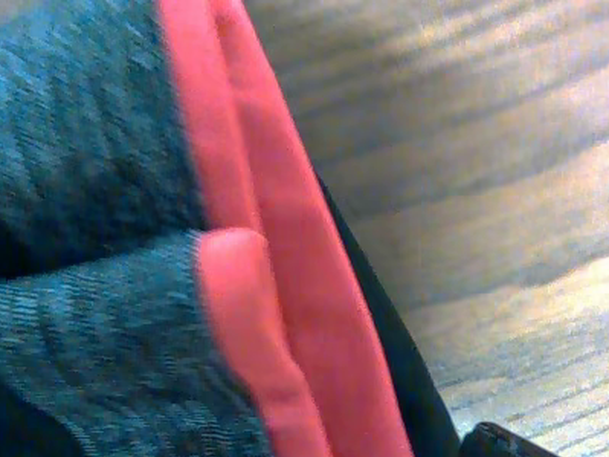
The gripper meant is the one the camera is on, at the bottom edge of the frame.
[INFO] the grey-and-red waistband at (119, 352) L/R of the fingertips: left
